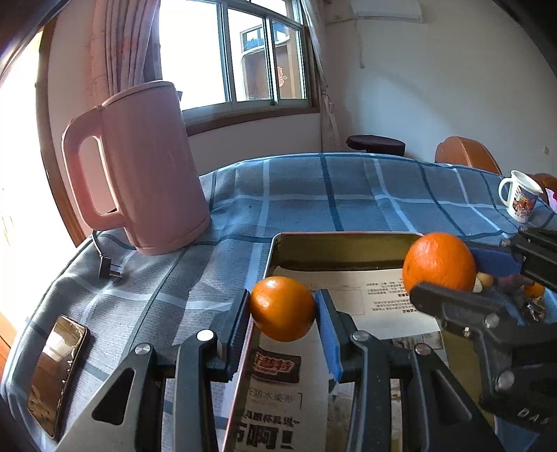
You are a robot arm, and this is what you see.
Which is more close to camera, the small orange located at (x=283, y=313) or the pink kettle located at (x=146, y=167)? the small orange
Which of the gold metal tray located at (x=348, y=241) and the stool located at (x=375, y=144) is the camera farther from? the stool
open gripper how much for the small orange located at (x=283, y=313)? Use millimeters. around 35 mm
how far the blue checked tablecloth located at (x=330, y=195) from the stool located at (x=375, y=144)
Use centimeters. around 184.3 cm
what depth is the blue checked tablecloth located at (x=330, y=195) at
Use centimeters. around 33.8 cm
